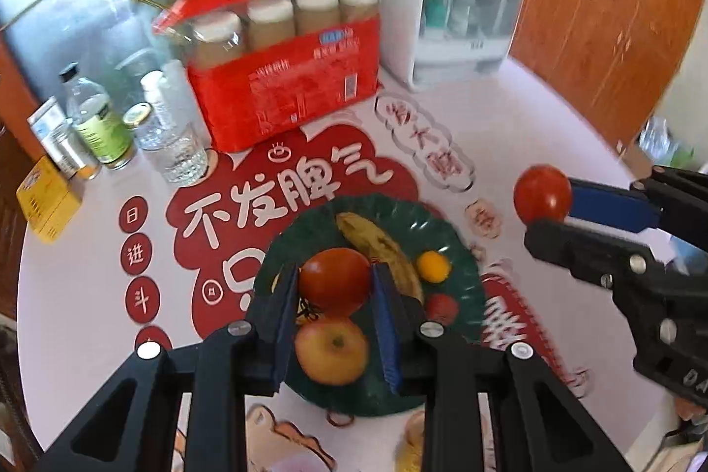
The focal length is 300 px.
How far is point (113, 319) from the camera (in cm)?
28.5
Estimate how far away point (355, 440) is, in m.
0.221
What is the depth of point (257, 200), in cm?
38.0
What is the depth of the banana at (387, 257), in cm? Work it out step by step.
Real span ≈ 11.9 cm
Edge pixels: (342, 212), (423, 292)
Span in pixels = √((423 - 342)² + (292 - 212)²) = 114 px
Depth = focal length · real span / span in pixels = 300 · 11.9 / 114 = 31.3 cm
